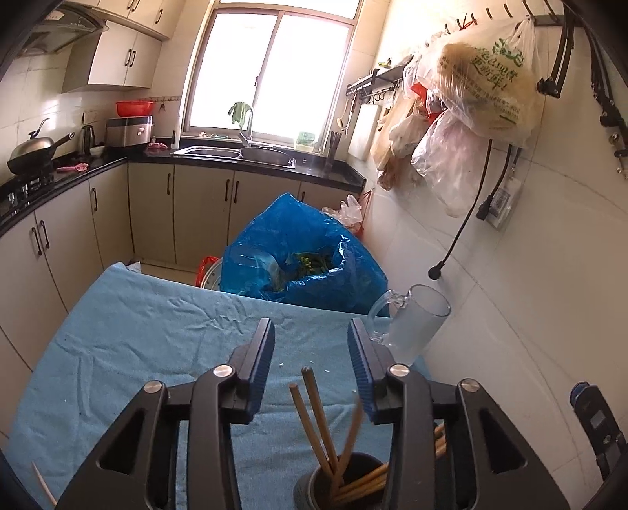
Input: Point (x=367, y=182) — depth? (in mm) No need to be exact.
Output: Approx. 1251 mm
Input: How much further away from here is point (x=169, y=141) than point (x=390, y=95)? (in mm) No need to be exact.
Output: Approx. 440 mm
Input: quick q: point (x=258, y=238) under 450 mm from the cam? Yes or no?
Output: No
